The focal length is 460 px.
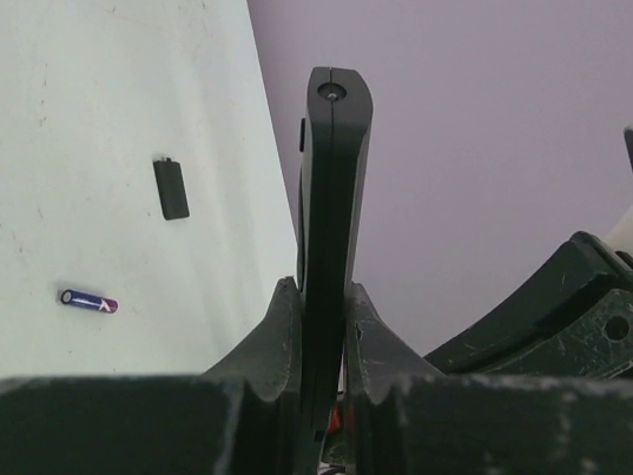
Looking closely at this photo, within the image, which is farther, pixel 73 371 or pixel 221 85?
pixel 221 85

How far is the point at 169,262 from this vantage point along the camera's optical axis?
1.415ft

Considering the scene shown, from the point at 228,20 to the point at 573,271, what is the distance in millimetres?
626

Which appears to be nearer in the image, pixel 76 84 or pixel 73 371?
pixel 73 371

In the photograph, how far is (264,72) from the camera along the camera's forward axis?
0.819 m

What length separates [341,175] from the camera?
0.089 meters

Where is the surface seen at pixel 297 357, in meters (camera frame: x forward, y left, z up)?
(0.096, 0.004, -0.025)

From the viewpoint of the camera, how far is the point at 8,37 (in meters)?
0.300

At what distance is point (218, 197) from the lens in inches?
21.38

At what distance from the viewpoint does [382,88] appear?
0.773 meters

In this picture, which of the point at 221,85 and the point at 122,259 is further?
the point at 221,85

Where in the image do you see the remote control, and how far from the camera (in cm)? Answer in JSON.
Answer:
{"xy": [335, 175], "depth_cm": 8.9}

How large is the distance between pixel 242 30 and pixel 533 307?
66.0 cm

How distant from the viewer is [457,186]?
2.505ft

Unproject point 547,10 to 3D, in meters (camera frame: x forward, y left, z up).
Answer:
(0.683, -0.356, 0.351)

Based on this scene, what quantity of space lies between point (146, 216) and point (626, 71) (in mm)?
702

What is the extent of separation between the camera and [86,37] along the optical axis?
1.212 feet

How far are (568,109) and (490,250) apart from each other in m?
0.253
